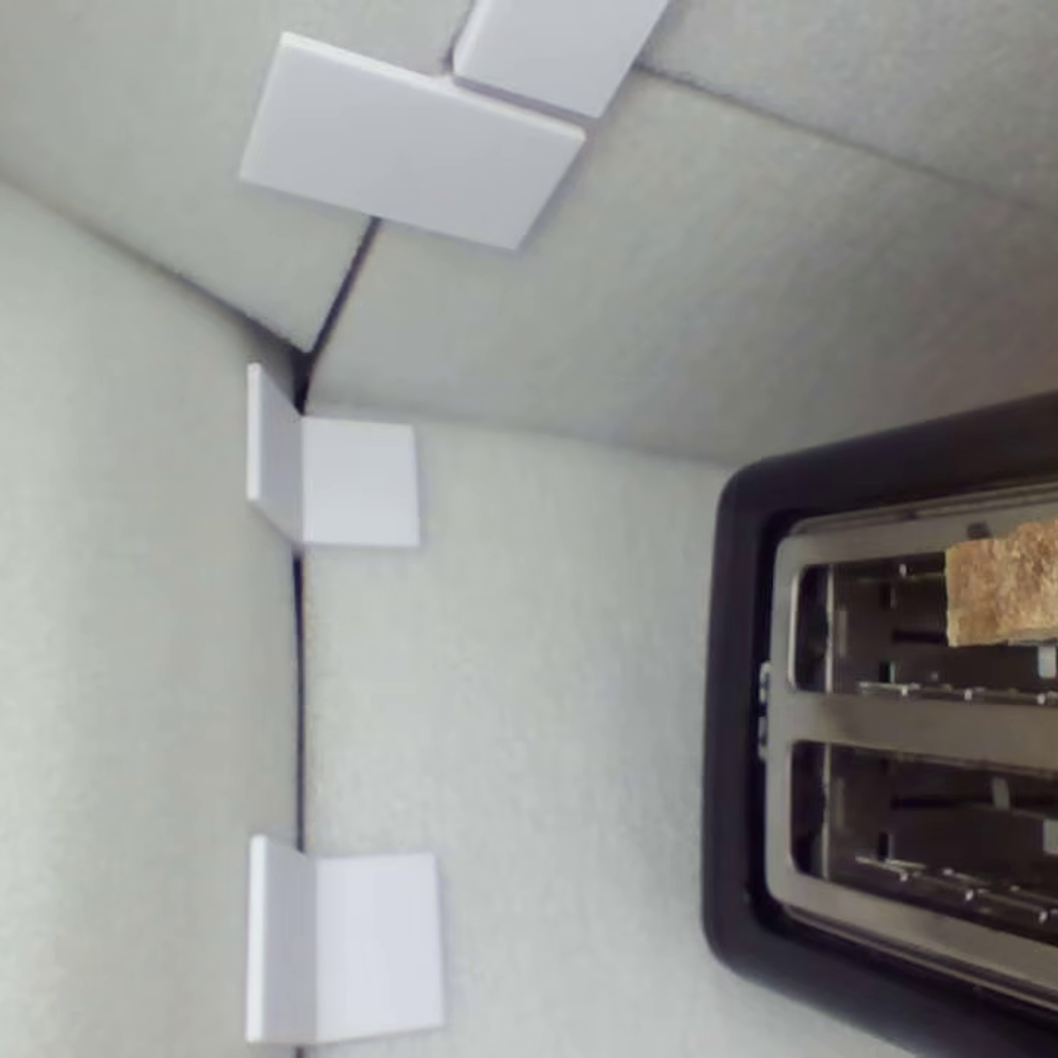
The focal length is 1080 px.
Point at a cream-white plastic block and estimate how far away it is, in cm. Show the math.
Pixel: (388, 144)
Edges: (259, 104), (553, 189)
Size in pixels = sqrt((553 - 259)**2 + (189 - 104)**2) = 306 px
True size ~ 12.9 cm
Depth = focal length * true size / size in pixels = 1080 * 12.9 / 306 = 45.5 cm
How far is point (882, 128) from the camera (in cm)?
49.0
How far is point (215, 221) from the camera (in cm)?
49.8
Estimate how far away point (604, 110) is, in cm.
46.1
